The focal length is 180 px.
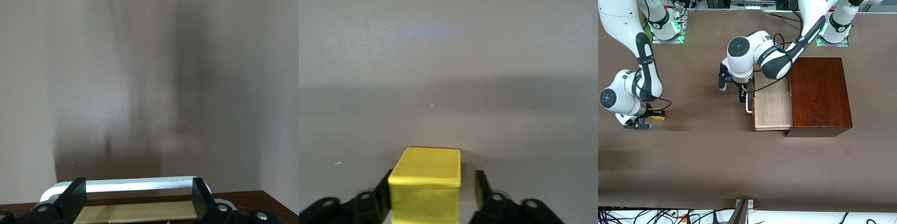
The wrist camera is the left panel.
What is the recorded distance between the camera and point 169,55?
0.295 m

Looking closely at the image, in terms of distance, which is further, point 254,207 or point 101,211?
point 254,207

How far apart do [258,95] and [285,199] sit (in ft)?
0.647

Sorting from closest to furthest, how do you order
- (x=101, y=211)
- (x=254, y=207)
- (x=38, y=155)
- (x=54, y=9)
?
(x=101, y=211) < (x=254, y=207) < (x=54, y=9) < (x=38, y=155)

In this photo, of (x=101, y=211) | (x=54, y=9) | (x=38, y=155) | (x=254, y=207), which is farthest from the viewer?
(x=38, y=155)

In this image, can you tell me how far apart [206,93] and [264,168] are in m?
0.171

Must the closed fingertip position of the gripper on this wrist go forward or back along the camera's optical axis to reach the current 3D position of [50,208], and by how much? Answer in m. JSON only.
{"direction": "back", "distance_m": 0.057}

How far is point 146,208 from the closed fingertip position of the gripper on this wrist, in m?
0.034

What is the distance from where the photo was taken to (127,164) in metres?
0.314

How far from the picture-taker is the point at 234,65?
29.9cm

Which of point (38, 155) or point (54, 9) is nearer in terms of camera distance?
point (54, 9)

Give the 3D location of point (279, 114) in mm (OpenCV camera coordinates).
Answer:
(222, 0, 309)

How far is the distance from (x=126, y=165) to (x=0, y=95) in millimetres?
240

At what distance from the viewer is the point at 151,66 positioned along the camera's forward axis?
297mm

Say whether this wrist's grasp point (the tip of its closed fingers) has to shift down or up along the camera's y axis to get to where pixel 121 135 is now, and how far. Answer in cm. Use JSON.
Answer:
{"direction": "up", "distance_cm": 2.6}

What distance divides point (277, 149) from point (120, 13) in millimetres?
352

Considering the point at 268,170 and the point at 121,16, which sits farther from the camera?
the point at 268,170

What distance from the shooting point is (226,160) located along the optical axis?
31.6cm

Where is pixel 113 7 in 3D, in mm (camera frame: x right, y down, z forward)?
(-60, -170, 285)

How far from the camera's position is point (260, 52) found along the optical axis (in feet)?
0.974

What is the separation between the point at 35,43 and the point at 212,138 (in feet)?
1.090

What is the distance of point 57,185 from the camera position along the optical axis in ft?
0.586

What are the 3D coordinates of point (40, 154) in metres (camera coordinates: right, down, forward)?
(-0.191, 0.069, 0.309)

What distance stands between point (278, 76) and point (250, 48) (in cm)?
6.8

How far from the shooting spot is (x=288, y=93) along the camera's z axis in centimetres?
30.5

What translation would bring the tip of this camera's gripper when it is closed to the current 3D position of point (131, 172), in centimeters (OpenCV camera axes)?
(-2.4, 3.9, 15.1)

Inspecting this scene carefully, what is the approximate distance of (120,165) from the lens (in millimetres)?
314
